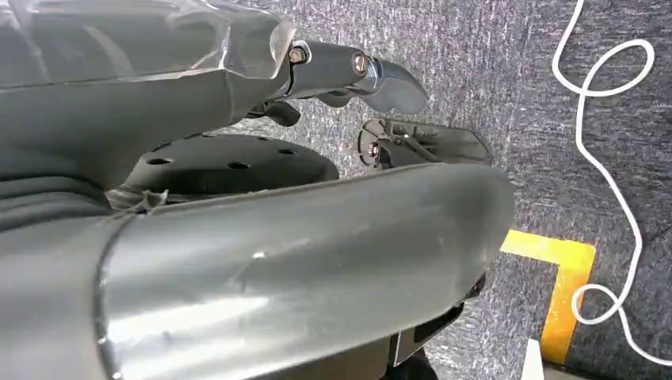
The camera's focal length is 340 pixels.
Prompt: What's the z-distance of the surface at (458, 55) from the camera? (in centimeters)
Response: 51.9 centimeters

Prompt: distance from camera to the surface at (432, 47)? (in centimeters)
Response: 53.2 centimeters

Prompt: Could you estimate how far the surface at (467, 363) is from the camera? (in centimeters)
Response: 66.8 centimeters

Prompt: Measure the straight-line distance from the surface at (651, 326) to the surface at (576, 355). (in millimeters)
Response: 118 millimeters

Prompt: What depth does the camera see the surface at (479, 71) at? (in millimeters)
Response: 512 millimeters

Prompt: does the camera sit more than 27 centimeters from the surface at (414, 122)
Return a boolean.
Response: true

